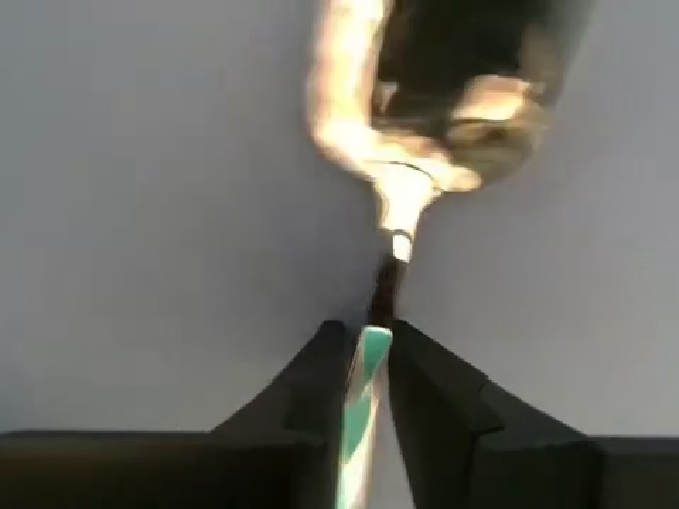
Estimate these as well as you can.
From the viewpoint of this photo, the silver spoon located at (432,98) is 3.0 in away.
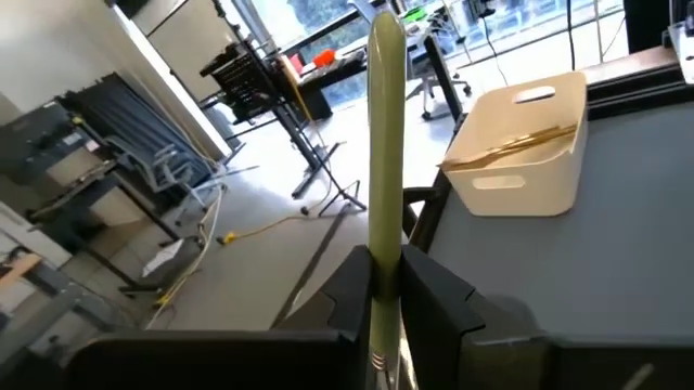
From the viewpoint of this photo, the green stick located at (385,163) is 3.4 in away.
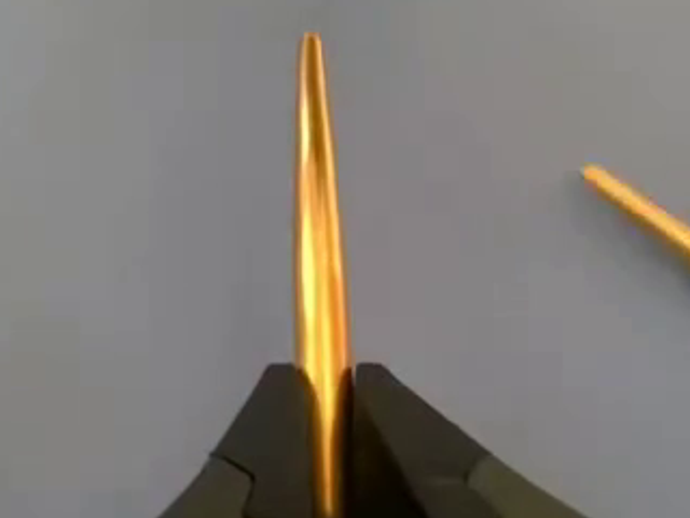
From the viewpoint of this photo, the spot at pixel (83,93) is 7.1 in away.
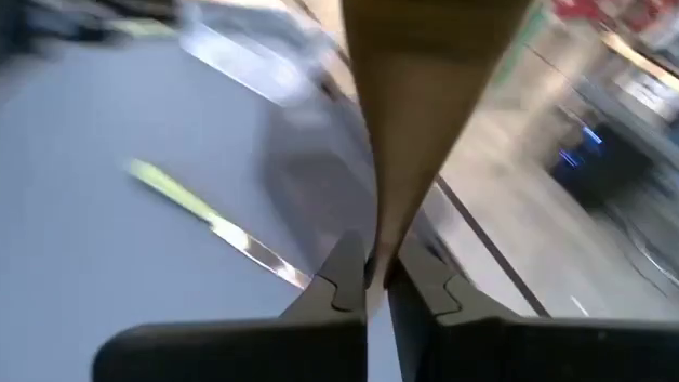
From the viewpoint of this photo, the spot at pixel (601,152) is 90.5 in away.
